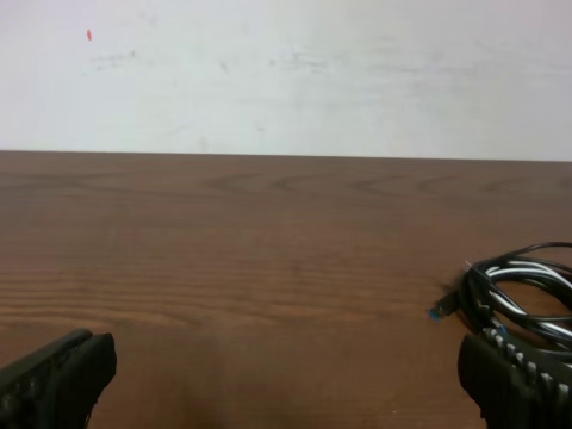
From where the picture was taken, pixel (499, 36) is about 55.4 cm away.
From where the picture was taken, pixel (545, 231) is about 46.8 cm away.
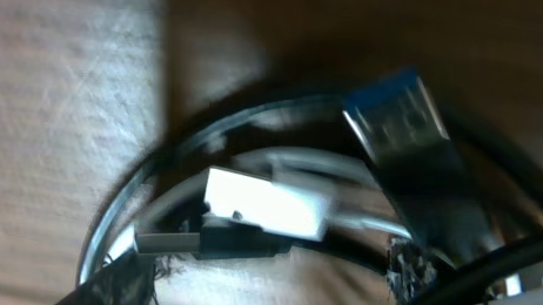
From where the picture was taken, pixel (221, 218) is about 8.1 cm away.
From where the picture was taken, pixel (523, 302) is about 6.8 cm away.
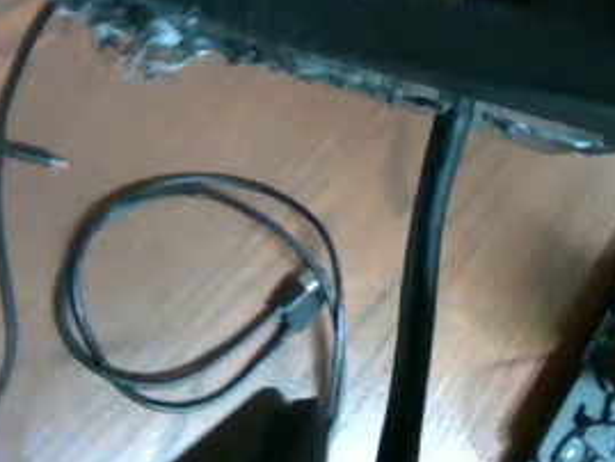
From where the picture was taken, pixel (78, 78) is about 44.0 cm away.
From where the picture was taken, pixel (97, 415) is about 42.9 cm away.
